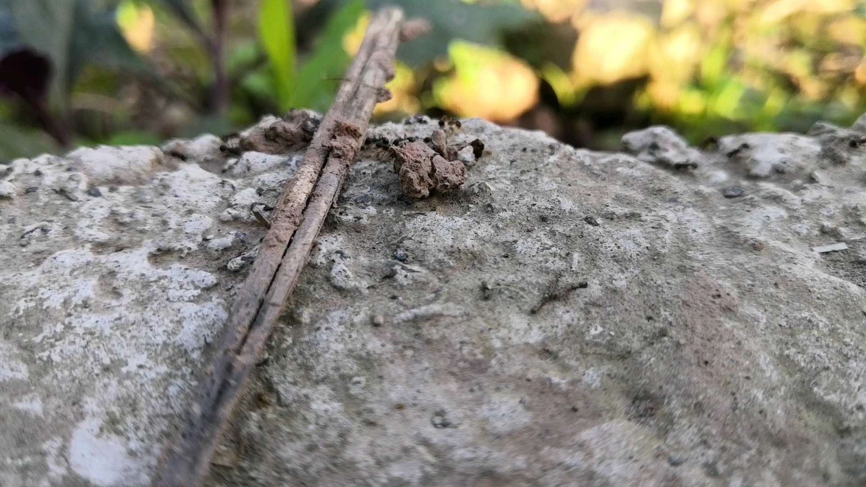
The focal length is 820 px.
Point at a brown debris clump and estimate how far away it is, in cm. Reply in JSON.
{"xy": [281, 134], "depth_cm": 15.8}
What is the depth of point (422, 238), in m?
0.138
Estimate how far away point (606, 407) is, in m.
0.121
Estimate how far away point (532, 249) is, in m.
0.137
